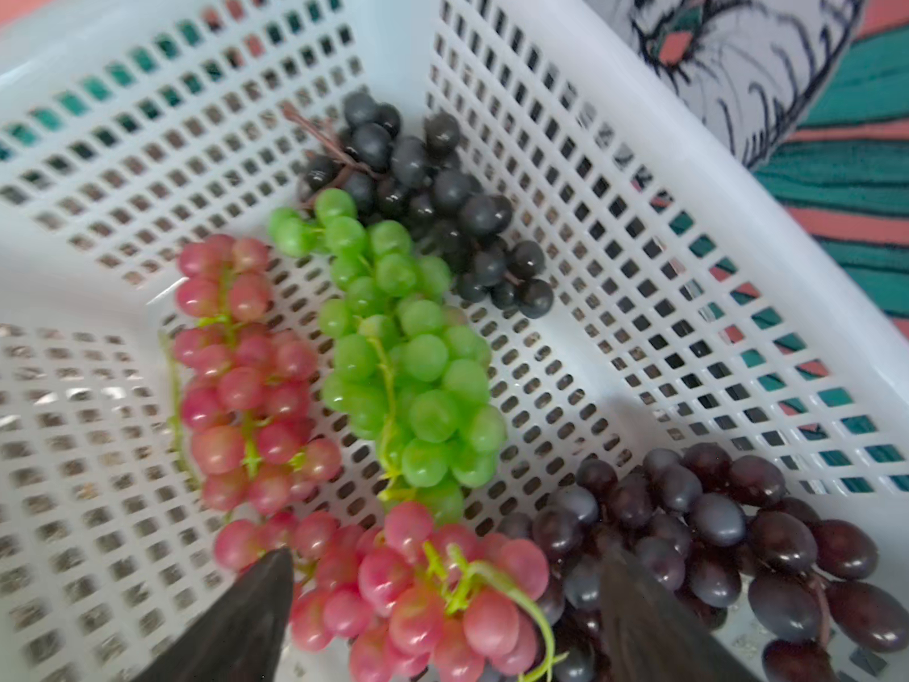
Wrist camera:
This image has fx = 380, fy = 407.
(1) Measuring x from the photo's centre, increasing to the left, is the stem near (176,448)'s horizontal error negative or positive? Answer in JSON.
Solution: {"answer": "positive"}
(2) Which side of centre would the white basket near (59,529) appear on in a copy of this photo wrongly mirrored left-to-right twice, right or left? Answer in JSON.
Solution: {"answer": "left"}
